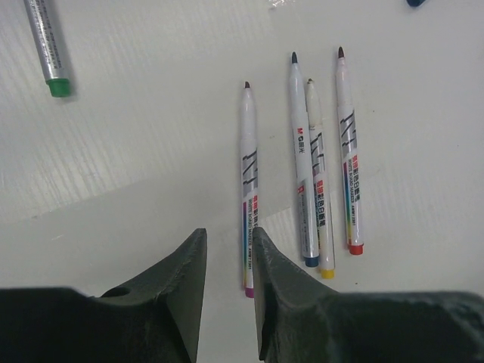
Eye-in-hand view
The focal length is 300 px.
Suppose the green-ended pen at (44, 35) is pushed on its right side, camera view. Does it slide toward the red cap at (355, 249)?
no
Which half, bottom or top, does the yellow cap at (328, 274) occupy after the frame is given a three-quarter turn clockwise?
top
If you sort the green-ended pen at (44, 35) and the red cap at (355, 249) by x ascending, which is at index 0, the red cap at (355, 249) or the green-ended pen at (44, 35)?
the green-ended pen
